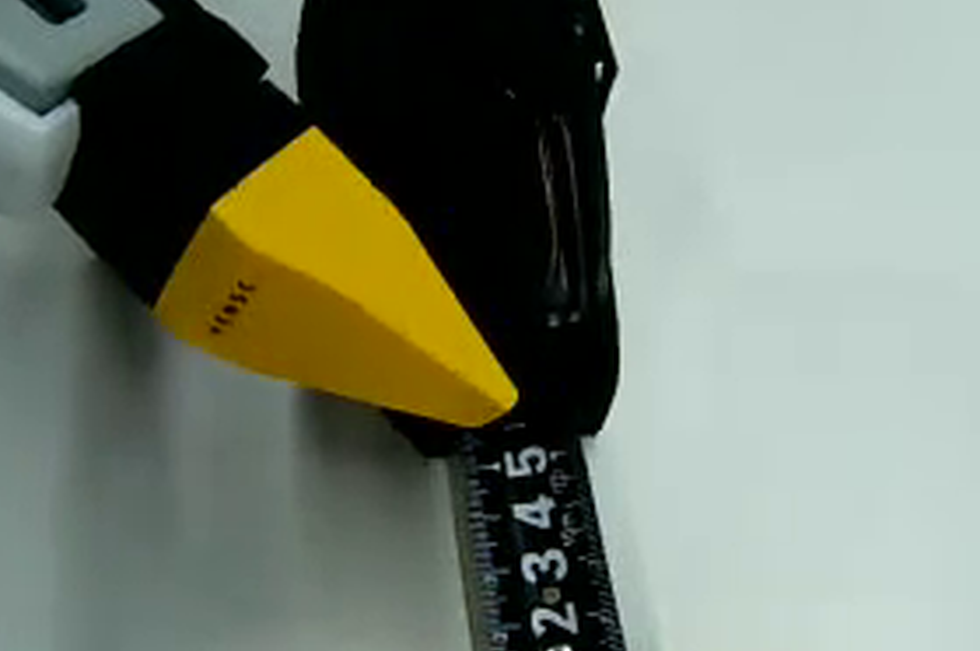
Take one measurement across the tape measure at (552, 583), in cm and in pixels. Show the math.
Actual size: about 2.3 cm
Edges: (471, 602), (608, 571)
Size in the image = sqrt((608 - 471)^2 + (602 - 571)^2) = 140 px
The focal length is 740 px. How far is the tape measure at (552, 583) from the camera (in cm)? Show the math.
Depth = focal length * actual size / size in the image = 740 * 2.3 / 140 = 12.2 cm
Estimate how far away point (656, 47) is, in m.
0.216
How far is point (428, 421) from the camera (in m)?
0.139
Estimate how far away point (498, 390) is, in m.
0.111
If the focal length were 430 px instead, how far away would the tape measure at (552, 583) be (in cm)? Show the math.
Depth = focal length * actual size / size in the image = 430 * 2.3 / 140 = 7.1 cm
